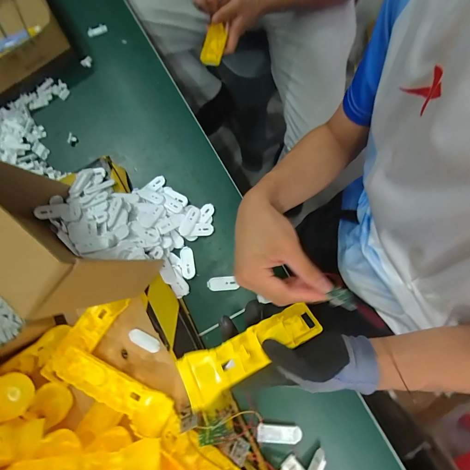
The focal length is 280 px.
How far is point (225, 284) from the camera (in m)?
0.417
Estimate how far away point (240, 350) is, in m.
0.297
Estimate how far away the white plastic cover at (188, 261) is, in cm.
42.8
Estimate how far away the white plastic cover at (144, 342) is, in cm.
40.2
